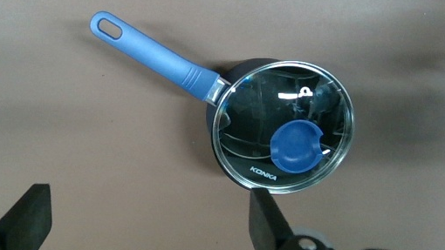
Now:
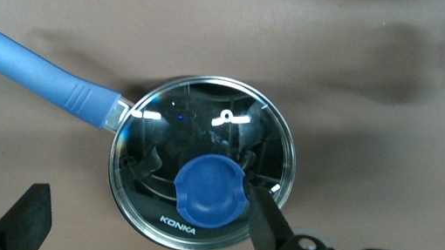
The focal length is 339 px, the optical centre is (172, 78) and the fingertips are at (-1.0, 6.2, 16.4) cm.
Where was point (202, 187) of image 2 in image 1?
[290, 144]
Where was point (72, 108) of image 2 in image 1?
[186, 86]
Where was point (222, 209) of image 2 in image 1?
[304, 159]
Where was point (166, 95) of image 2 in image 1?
[257, 75]
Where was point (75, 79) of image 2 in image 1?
[190, 64]
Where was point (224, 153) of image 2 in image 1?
[306, 119]
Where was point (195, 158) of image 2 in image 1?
[286, 123]
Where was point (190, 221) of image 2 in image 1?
[281, 168]
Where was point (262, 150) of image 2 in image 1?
[329, 117]
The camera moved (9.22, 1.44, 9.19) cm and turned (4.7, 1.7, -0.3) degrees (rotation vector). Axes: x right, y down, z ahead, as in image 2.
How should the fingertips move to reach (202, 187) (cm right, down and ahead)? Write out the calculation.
In image 1: (290, 144)
Lens distortion: small
Corrected for the turn = (290, 144) rotated by (-4.7, -1.7, 0.3) degrees = (281, 173)
Parallax in x = 281 - 202 = 79 px
Pixels from centre = 281 - 172 = 109 px
Depth = (focal length * move right - pixels from centre * move ahead) / parallax = (339 * 9.22 - 109 * 9.19) / 79 = (3125.58 - 1001.71) / 79 = 2123.87 / 79 = 26.9 cm
Right of the camera = (x - centre x) * depth / focal length = (202 - 172) * 26.9 / 339 = 2.4 cm
Down from the camera = (y - centre y) * depth / focal length = (187 - 78) * 26.9 / 339 = 8.6 cm
Offset = (right, down, depth) - fingertips = (2.4, 8.6, 26.9) - (-1.0, 6.2, 16.4) = (3.4, 2.4, 10.5) cm
Between the fingers? no
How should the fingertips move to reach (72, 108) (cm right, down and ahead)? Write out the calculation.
In image 1: (186, 86)
Lens distortion: small
Corrected for the turn = (186, 86) rotated by (-4.7, -1.7, 0.3) degrees = (176, 114)
Parallax in x = 176 - 72 = 104 px
Pixels from centre = 176 - 172 = 4 px
Depth = (focal length * move right - pixels from centre * move ahead) / parallax = (339 * 9.22 - 4 * 9.19) / 104 = (3125.58 - 36.76) / 104 = 3088.82 / 104 = 29.7 cm
Right of the camera = (x - centre x) * depth / focal length = (72 - 172) * 29.7 / 339 = -8.8 cm
Down from the camera = (y - centre y) * depth / focal length = (108 - 78) * 29.7 / 339 = 2.6 cm
Offset = (right, down, depth) - fingertips = (-8.8, 2.6, 29.7) - (-1.0, 6.2, 16.4) = (-7.8, -3.6, 13.3) cm
Between the fingers? no
